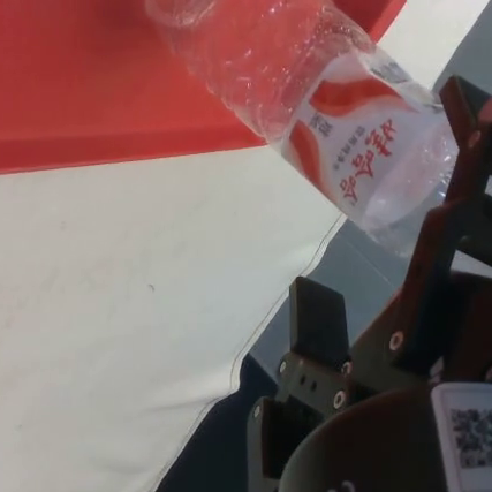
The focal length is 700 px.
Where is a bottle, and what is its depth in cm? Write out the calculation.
Position in the image: (289, 63)
Edge pixels: (266, 140), (365, 33)
Apparent size = sqrt((365 - 266)^2 + (140 - 33)^2) = 146 px
Real size: about 6.1 cm
Distance = focal length * real size / apparent size = 700 * 6.1 / 146 = 29.2 cm
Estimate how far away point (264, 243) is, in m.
0.667
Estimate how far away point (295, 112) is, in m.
0.289
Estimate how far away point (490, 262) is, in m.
0.167
